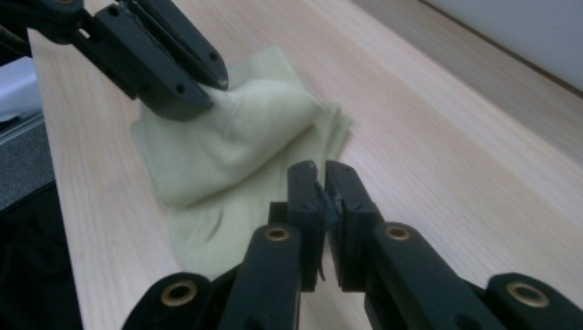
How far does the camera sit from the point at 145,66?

~0.092m

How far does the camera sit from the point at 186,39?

~0.101m

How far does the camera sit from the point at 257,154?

~0.118m

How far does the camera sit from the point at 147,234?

~0.143m

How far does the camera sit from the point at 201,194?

~0.131m

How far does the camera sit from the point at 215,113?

~0.111m

